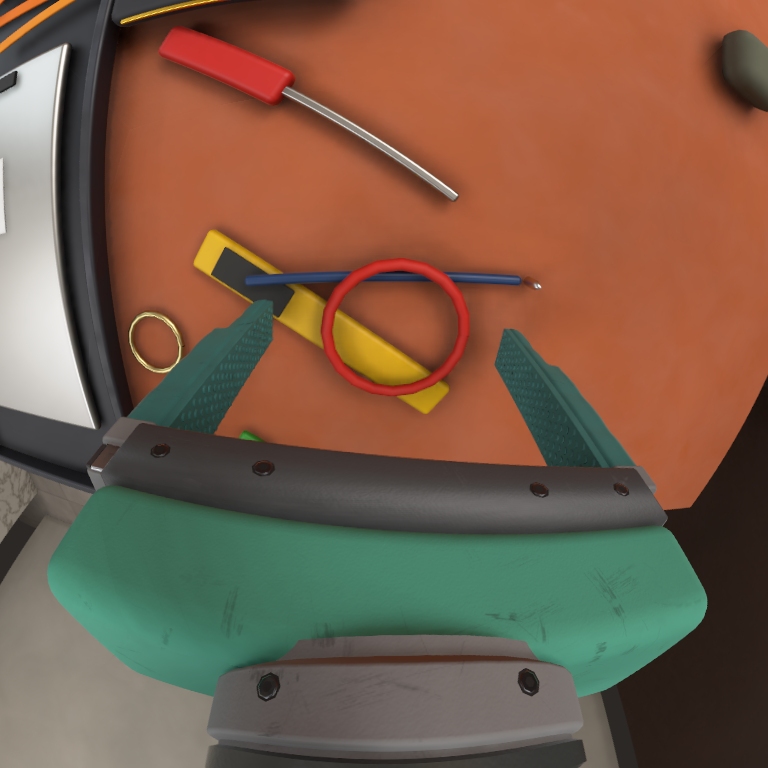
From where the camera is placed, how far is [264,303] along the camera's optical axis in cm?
19.1

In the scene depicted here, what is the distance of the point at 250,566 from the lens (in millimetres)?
51

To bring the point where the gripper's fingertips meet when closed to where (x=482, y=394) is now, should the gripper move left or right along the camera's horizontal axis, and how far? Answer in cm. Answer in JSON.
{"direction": "right", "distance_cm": 6.5}

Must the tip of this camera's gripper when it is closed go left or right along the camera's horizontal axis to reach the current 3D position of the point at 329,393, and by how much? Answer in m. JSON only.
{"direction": "left", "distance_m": 0.039}

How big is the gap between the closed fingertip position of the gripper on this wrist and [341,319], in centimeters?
3.0

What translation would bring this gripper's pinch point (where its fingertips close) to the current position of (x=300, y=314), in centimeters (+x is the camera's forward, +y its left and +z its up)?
(0.9, 5.1, 1.2)

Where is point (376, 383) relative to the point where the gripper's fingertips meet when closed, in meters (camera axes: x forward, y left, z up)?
(0.027, 0.007, -0.028)

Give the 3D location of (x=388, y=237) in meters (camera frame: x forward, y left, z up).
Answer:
(0.200, -0.003, 0.082)

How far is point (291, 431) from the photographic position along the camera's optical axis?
267 millimetres

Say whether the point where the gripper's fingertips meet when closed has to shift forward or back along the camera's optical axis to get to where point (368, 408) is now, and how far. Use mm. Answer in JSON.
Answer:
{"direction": "forward", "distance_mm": 50}

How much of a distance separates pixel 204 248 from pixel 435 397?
0.171 m

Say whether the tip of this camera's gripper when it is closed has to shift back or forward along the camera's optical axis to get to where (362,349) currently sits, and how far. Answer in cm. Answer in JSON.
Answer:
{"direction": "forward", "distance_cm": 2.0}

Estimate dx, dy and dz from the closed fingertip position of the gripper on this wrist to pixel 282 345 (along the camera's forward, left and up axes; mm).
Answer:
(27, 67, -4)

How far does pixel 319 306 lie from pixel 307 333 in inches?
0.74

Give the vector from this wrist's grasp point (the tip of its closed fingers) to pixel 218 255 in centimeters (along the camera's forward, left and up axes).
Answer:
(-1.1, 9.8, 4.6)

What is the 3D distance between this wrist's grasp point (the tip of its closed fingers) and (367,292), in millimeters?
30

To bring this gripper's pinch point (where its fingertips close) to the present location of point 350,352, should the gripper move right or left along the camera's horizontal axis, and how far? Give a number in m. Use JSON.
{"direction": "left", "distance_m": 0.022}

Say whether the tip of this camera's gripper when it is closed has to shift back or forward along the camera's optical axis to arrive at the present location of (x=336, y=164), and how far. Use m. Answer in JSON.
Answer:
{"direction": "back", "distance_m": 0.027}

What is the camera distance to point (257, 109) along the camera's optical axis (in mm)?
161

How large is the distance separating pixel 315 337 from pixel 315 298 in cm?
2.4
